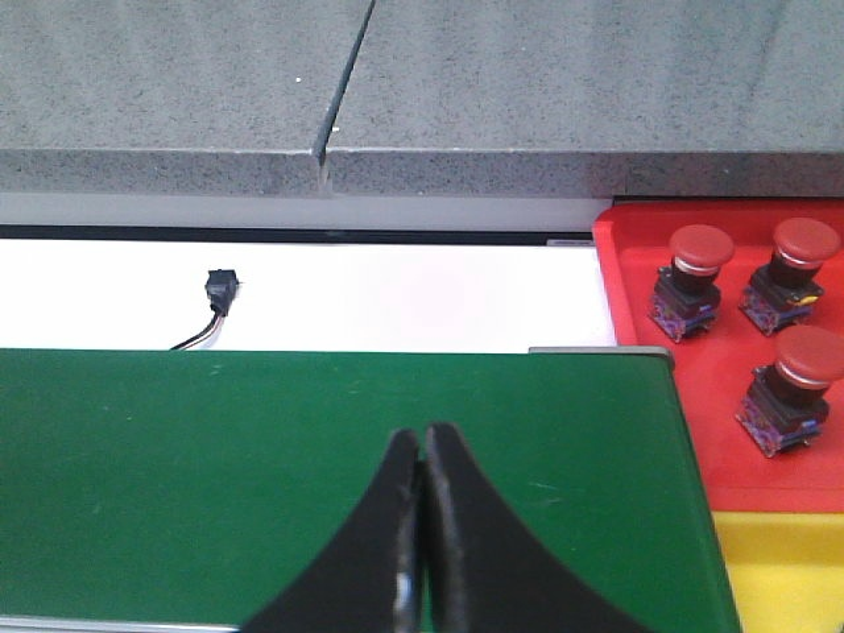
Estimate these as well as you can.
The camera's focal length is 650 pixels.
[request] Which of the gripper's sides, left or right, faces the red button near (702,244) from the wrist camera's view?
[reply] right
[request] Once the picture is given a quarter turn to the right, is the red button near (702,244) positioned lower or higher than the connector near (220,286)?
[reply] lower
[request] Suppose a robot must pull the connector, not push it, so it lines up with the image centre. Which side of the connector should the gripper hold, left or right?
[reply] right
